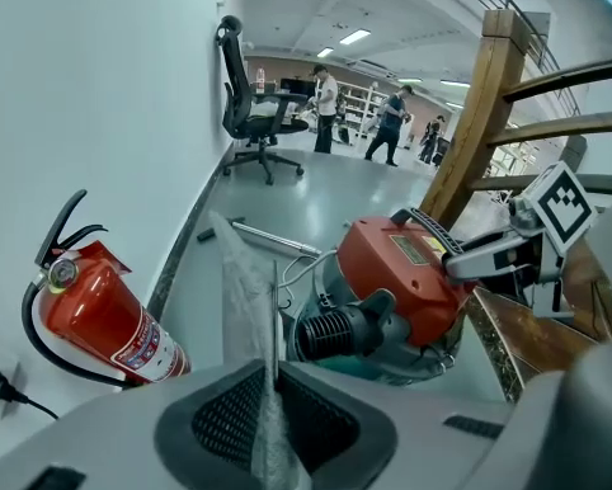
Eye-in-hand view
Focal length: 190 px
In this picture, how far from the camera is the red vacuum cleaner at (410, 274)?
221 millimetres
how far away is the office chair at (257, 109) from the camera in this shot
1153 millimetres
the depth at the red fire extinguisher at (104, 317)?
151 millimetres
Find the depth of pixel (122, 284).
194 millimetres
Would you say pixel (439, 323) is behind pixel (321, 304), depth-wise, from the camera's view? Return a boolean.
false
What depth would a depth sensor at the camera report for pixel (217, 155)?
1353 millimetres
